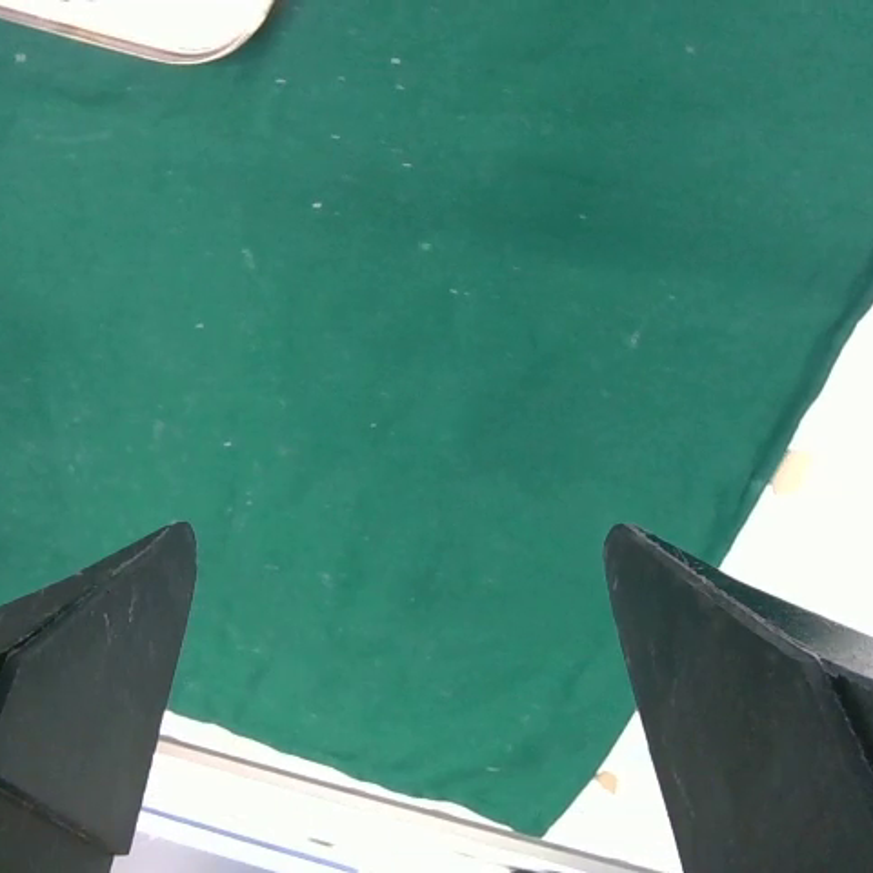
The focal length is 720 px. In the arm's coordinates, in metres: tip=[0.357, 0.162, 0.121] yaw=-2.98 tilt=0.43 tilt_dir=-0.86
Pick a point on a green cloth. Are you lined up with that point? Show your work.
Green cloth: pixel (410, 295)
Spot straight below the gripper: (474, 350)
Offset right in the image ≈ -0.021 m
Offset up in the image ≈ 0.018 m
Image right, in the arm's axes = (cos(yaw), sin(yaw)) = (cos(-2.98), sin(-2.98)) = (-0.987, -0.161)
Image up, in the arm's axes = (-sin(yaw), cos(yaw)) = (0.161, -0.987)
Move = offset right × image right + offset up × image up = -0.021 × (-0.987, -0.161) + 0.018 × (0.161, -0.987) = (0.024, -0.014) m
New position = tip + move = (0.357, 0.162) + (0.024, -0.014) = (0.381, 0.148) m
Length of the move = √(0.024² + (-0.014)²) = 0.028 m
Lined up (within 0.02 m)? 0.028 ≥ 0.02, so no
